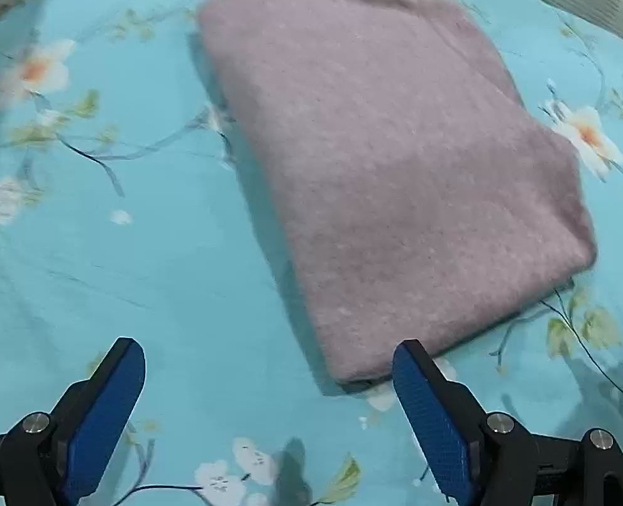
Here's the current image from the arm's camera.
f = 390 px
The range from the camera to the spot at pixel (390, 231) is 8.5 inches.
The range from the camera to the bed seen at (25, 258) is 8.3 inches.
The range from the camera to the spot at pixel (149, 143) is 10.3 inches.
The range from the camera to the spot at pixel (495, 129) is 9.6 inches.
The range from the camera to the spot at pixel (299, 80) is 9.3 inches.
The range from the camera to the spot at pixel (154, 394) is 7.6 inches.
